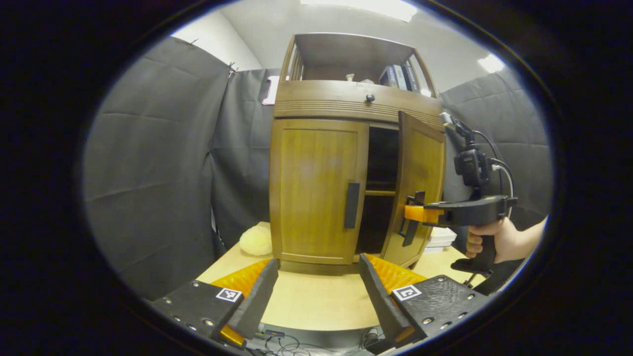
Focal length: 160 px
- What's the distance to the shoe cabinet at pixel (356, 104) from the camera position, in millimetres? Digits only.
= 431
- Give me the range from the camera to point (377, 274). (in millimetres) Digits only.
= 106
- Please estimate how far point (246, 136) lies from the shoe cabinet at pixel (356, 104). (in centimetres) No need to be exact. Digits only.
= 89
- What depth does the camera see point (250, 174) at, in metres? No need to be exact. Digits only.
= 1.05
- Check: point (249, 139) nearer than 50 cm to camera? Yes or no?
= no
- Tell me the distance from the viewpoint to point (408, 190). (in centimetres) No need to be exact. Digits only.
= 33
